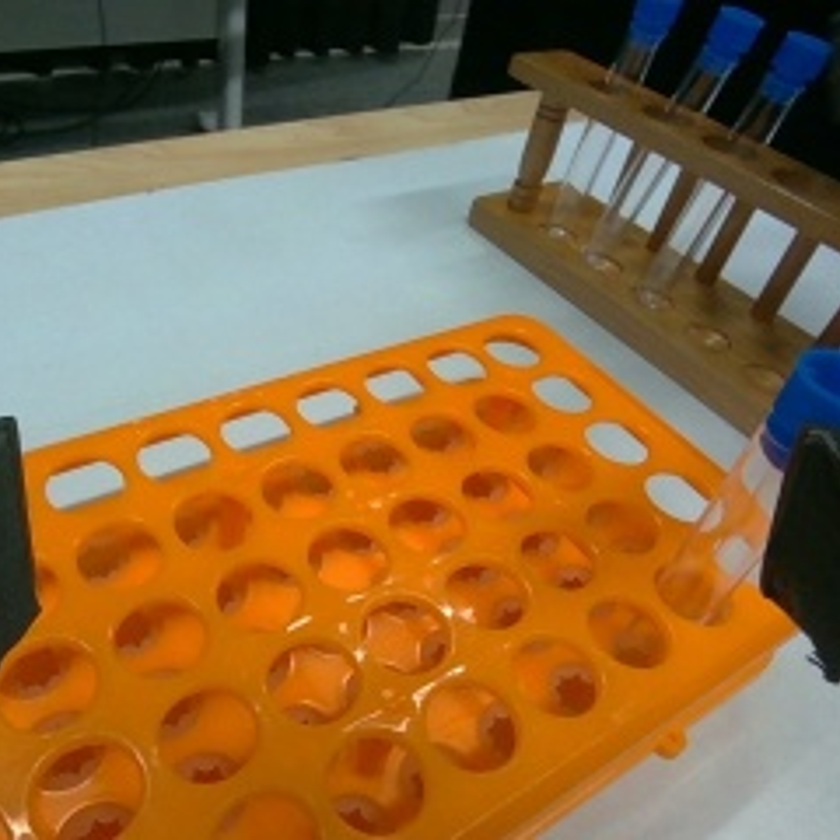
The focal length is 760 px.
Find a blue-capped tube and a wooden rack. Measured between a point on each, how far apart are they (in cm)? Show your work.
Blue-capped tube: at (638, 50), depth ≈ 30.1 cm
Wooden rack: at (719, 341), depth ≈ 32.0 cm
Offset in the image plane ≈ 12.1 cm
Depth offset = 32.0 - 30.1 = 1.9 cm
Distance = √(offset in the image plane² + depth offset²) = √(12.1² + 1.9²) = 12.2 cm
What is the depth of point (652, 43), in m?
0.298
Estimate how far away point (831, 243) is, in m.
0.252
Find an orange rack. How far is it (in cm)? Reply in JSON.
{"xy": [355, 645], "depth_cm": 15.5}
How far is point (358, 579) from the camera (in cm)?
17.4
